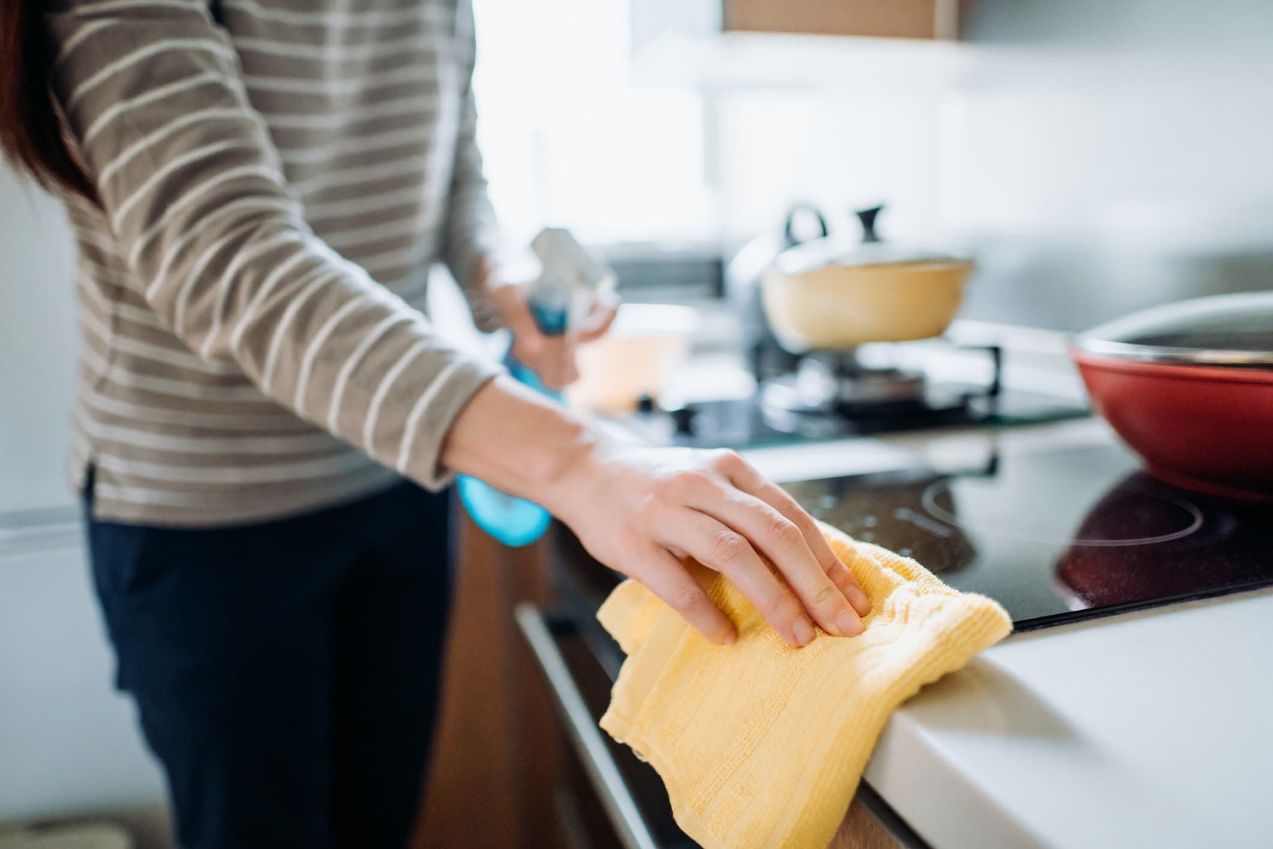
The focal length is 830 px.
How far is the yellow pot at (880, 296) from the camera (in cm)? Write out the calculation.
Endpoints: (760, 284), (973, 270)
True size ~ 20.8 cm
Size in the image = sqrt((973 - 760)**2 + (284 - 270)**2) = 213 px
Depth = focal length * true size / size in the image = 830 * 20.8 / 213 = 81.1 cm
